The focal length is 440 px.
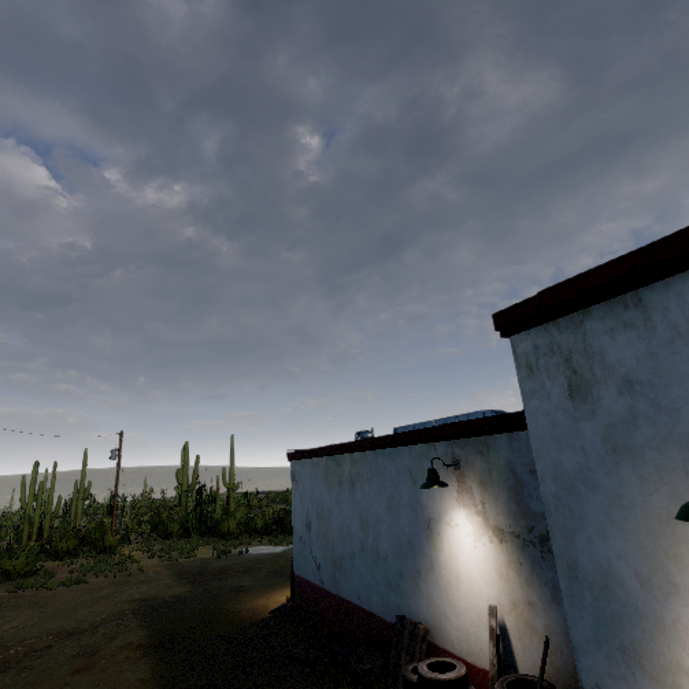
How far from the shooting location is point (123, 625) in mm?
12733

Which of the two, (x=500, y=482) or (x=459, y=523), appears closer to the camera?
(x=500, y=482)

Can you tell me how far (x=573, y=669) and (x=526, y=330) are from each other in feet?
13.8

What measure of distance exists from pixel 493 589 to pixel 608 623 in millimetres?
3416

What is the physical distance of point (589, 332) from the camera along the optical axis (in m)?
3.65

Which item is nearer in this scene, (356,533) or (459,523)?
(459,523)

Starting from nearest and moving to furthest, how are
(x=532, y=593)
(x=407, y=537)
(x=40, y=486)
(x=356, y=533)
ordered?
(x=532, y=593), (x=407, y=537), (x=356, y=533), (x=40, y=486)

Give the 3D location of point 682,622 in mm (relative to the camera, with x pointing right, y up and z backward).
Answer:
(2198, -1798, -3042)

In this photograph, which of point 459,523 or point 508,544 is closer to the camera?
point 508,544

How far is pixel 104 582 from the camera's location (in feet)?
68.7

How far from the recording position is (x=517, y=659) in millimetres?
6189

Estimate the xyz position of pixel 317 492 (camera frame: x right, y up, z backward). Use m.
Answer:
(-0.77, -4.02, -12.32)

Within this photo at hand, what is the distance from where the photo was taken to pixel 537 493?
5.97m

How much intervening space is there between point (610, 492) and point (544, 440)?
0.65 metres

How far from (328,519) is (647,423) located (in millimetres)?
9588

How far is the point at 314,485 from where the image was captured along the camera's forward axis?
12.5m

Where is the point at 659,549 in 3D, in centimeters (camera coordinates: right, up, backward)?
(216, -140, -317)

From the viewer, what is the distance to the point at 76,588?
2005 centimetres

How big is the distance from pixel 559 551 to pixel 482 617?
3669 millimetres

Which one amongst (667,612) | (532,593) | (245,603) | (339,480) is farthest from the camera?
(245,603)

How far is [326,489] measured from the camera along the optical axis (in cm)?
1177

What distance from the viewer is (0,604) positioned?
697 inches

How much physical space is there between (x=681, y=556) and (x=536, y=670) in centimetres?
395
